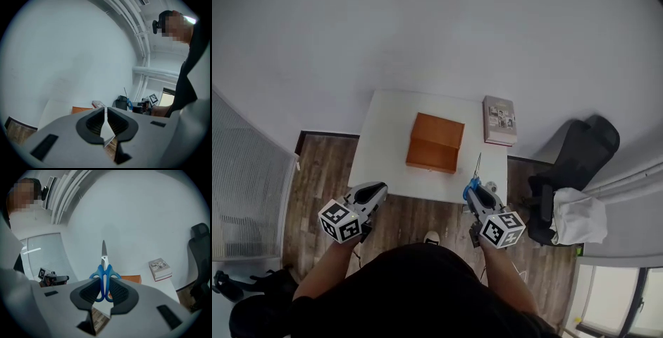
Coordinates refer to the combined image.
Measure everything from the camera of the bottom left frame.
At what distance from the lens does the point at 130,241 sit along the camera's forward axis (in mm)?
569

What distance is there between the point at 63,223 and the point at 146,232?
216.4 cm

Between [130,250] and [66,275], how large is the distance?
1543 millimetres

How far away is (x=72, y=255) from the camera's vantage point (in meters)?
1.18

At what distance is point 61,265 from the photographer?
3.345 ft

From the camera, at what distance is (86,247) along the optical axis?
1039mm

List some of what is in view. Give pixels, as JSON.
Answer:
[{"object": "scissors", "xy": [104, 268]}]

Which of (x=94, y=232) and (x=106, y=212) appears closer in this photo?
(x=106, y=212)

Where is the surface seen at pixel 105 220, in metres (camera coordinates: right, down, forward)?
(-0.002, -0.482, 0.662)

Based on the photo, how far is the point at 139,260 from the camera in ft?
1.83

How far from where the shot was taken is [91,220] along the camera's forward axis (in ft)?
2.60

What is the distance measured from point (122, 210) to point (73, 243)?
54.71 inches

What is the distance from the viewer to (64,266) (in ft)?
3.51

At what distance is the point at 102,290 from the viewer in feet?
0.33

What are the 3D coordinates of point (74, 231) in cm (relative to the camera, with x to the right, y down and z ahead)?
(-84.4, -60.4, 115.9)

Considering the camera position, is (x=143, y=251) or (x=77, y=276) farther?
(x=77, y=276)

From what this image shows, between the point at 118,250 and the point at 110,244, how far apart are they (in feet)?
0.48

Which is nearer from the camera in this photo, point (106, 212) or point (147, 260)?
point (147, 260)
